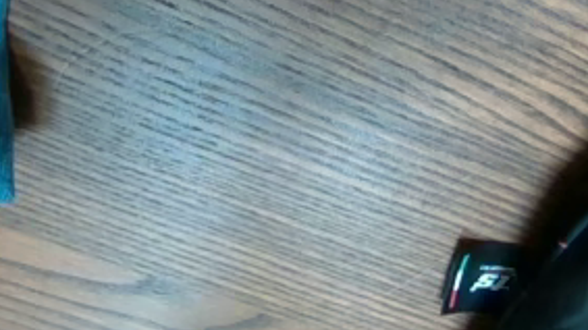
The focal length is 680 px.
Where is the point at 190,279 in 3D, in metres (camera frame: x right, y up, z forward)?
(-0.033, -0.036, 0.216)

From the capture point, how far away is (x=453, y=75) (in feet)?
0.539

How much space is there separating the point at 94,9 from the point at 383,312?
0.128 m

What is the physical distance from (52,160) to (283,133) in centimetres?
6.7

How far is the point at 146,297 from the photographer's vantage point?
223 mm

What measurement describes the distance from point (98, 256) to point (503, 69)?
13.3 cm

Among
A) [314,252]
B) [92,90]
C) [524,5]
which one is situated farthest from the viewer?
[314,252]

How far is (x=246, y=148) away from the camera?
7.19 inches

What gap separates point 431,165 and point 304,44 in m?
0.049

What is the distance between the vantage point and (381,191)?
0.617 feet

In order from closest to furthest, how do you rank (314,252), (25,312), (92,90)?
1. (92,90)
2. (314,252)
3. (25,312)

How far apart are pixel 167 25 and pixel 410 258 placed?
98 mm

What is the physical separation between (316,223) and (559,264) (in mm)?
67

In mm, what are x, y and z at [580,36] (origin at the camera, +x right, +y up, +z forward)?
(67, 30, 155)

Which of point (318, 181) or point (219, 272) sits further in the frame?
point (219, 272)

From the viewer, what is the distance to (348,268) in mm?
207

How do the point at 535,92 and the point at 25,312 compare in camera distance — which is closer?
the point at 535,92

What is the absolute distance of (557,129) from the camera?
0.562 ft

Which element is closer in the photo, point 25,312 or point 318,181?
point 318,181

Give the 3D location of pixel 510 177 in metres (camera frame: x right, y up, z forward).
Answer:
(0.058, -0.003, 0.182)

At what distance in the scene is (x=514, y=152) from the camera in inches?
6.95

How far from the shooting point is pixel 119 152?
18.7cm

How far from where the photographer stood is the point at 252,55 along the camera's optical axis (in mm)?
165
